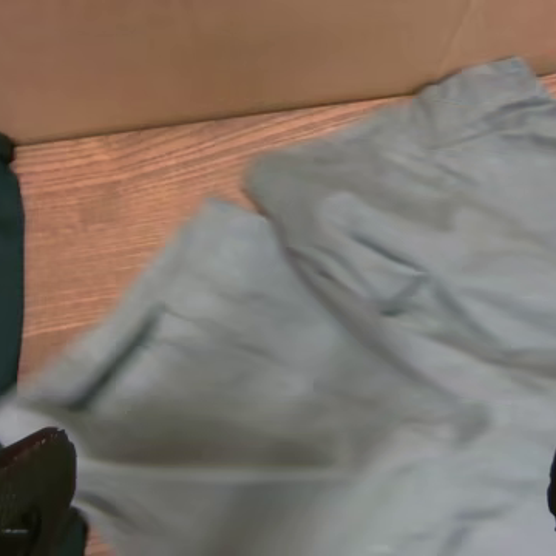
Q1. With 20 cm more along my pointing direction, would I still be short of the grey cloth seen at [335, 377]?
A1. yes

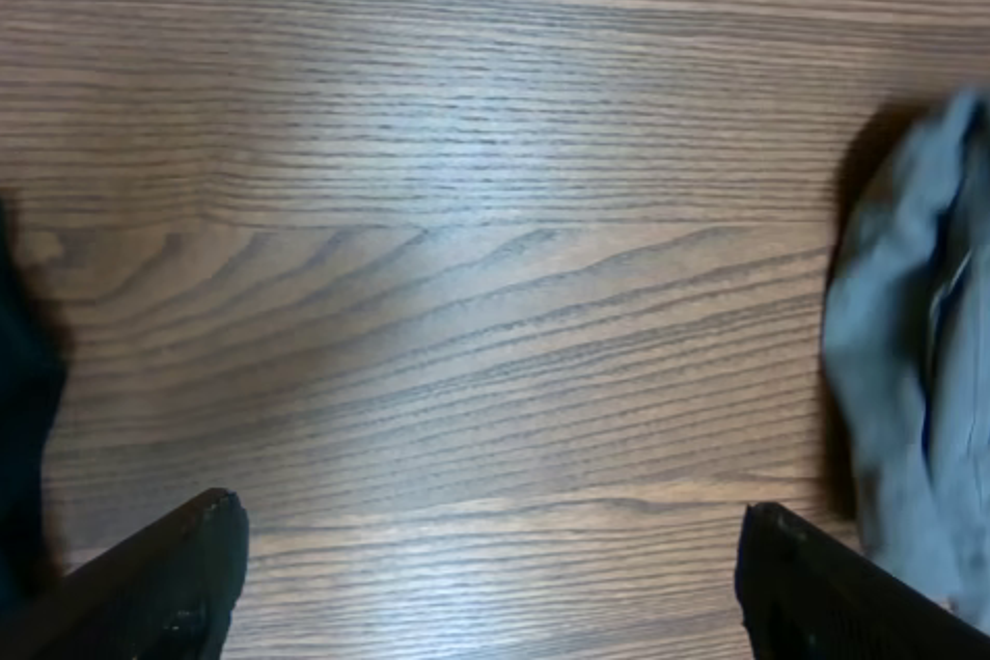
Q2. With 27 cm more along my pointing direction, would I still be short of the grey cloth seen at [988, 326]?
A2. no

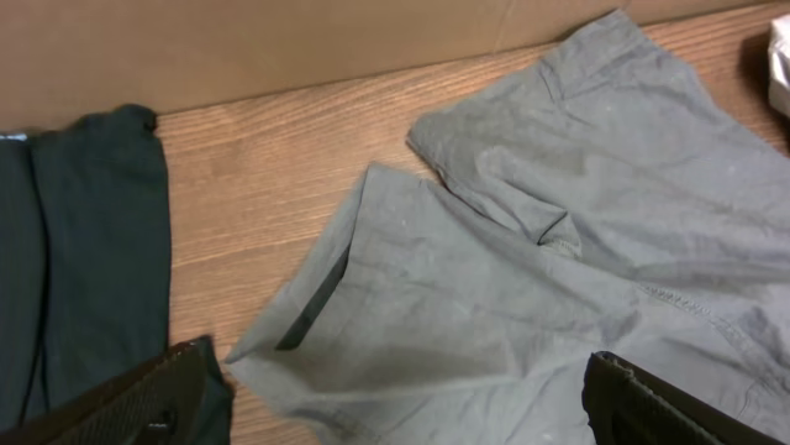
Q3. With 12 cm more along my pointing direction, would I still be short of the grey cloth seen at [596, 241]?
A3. yes

